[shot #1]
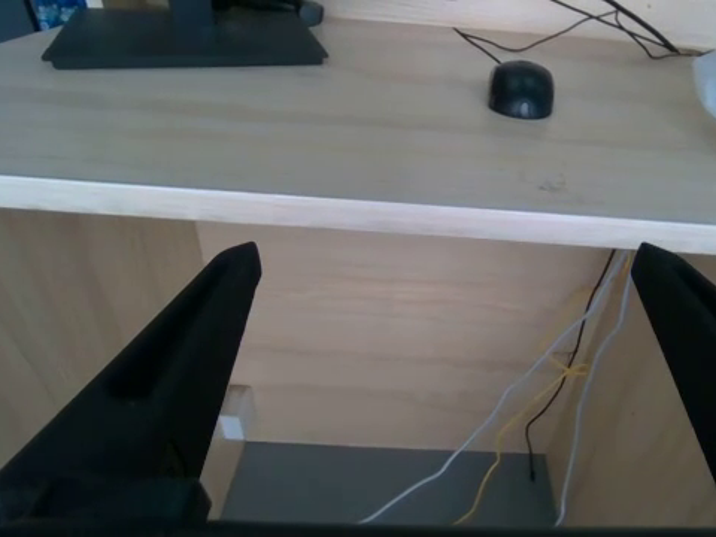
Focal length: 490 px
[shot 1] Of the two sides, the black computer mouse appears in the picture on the right.
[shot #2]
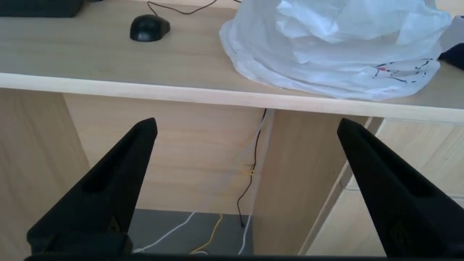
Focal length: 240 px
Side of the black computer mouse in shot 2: left.
